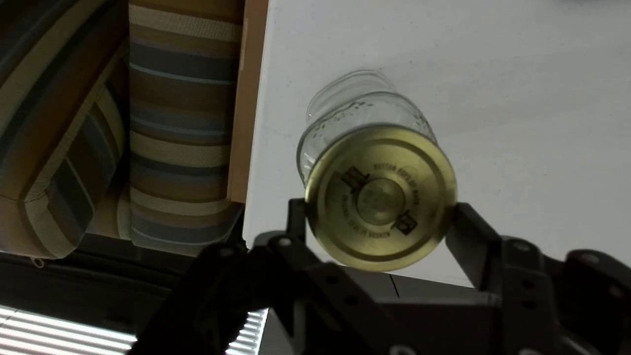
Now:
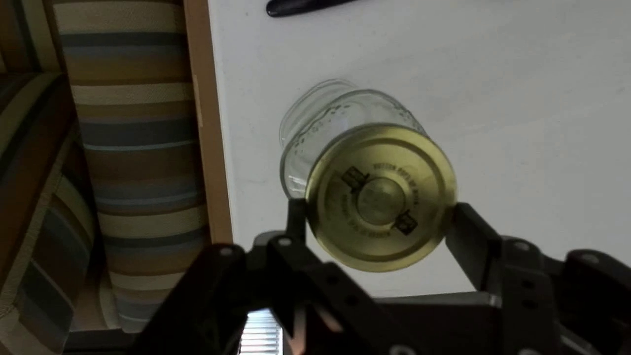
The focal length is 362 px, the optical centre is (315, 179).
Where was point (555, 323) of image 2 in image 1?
on the gripper
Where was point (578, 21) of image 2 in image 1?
out of view
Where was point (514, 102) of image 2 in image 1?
[551, 114]
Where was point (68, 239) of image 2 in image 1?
[100, 147]
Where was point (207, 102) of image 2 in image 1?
[252, 47]
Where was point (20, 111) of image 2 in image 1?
[78, 18]
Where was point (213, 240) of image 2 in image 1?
[229, 181]
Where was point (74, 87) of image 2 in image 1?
[131, 5]
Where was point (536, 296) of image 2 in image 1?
on the gripper
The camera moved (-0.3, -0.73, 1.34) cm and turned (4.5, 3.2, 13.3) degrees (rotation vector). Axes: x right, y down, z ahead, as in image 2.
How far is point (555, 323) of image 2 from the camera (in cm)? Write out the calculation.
Match in image 1: it moves with the camera, so can't triangulate
Estimated depth ≈ 7.9 cm
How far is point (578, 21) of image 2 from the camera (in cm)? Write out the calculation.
Match in image 1: out of view, so can't triangulate
Estimated depth ≈ 31.1 cm
